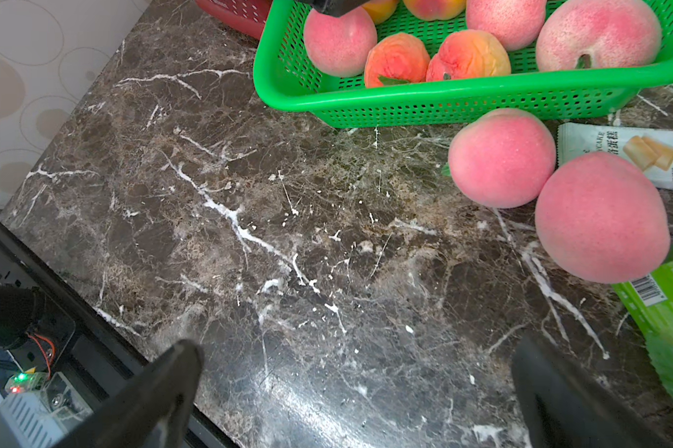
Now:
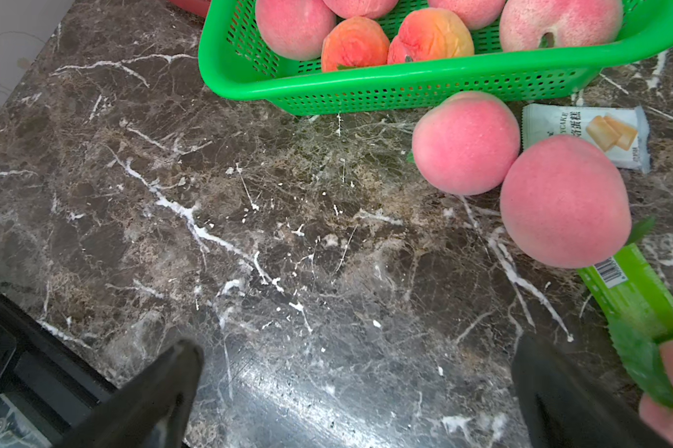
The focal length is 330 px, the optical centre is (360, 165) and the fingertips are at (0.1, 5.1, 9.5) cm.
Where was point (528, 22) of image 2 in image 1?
[565, 44]
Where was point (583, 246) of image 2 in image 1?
[619, 260]
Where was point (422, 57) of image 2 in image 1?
[460, 75]
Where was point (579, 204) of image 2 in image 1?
[616, 218]
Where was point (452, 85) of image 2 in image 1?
[488, 103]
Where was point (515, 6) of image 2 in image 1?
[552, 29]
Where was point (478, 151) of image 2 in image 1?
[514, 164]
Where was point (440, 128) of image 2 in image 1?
[477, 142]
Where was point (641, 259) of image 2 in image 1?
out of view
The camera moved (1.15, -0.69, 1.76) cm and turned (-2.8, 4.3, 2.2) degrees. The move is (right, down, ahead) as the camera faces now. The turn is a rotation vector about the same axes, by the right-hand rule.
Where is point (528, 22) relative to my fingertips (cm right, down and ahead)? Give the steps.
Match in image 1: (565, 44)
Lens distortion: small
Without the rotation = (565, 44) rotated by (2.8, -4.3, -2.2) degrees = (531, 24)
Parallax in x = 531 - 528 = 3 px, too small to triangulate
Estimated depth ≈ 25.3 cm
Right of the camera ≈ 12.9 cm
Down from the camera ≈ -10.3 cm
From the fingertips = (right, down, depth) - fingertips = (12.9, -10.3, 25.3) - (0.1, 5.1, 9.5) = (12.8, -15.4, 15.8) cm
Would closing now pinch that exact spot? no
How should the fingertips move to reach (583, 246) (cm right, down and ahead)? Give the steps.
Match in image 1: (619, 260)
Lens distortion: small
Without the rotation = (619, 260) rotated by (2.8, -4.3, -2.2) degrees = (581, 229)
Parallax in y = 229 - 246 = -17 px
Pixels from centre = 229 - 165 = 64 px
Depth = (focal length × move down - pixels from centre × move ahead) / parallax = (330 × (-0.69) - 64 × 1.76) / (-17) = (-227.7 - 112.64) / (-17) = -340.34 / (-17) = 20.0 cm
Right of the camera ≈ 13.5 cm
Down from the camera ≈ 4.6 cm
From the fingertips = (right, down, depth) - fingertips = (13.5, 4.6, 20.0) - (0.1, 5.1, 9.5) = (13.4, -0.5, 10.5) cm
Would closing now pinch that exact spot? no
